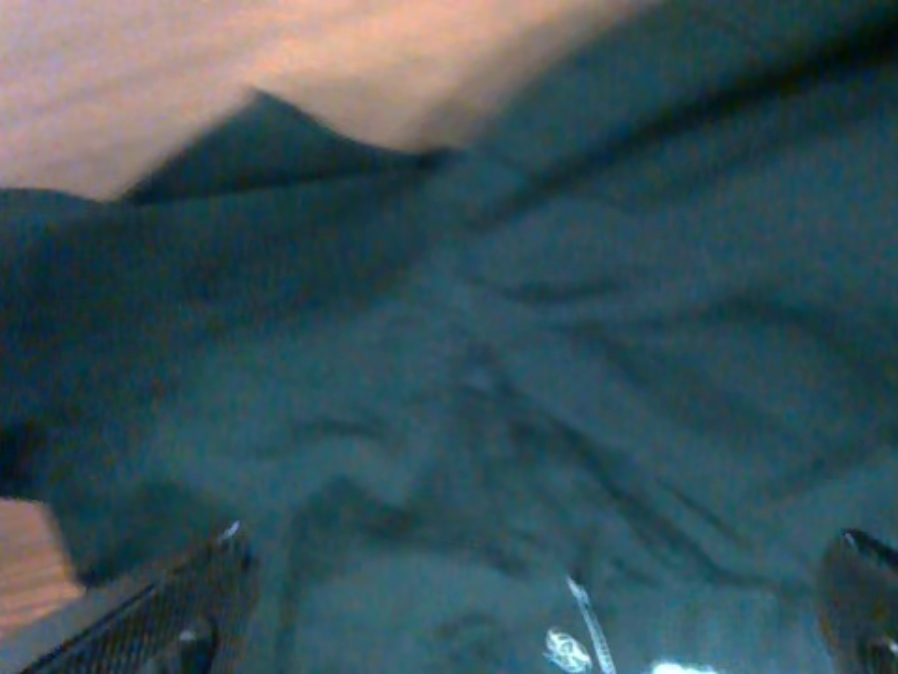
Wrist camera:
Depth-wise, along the approach, the dark garment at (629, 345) lies in front of the fingers by 21.4 cm.
The left-right offset of the dark garment with respect to the end effector is 4.8 cm right.
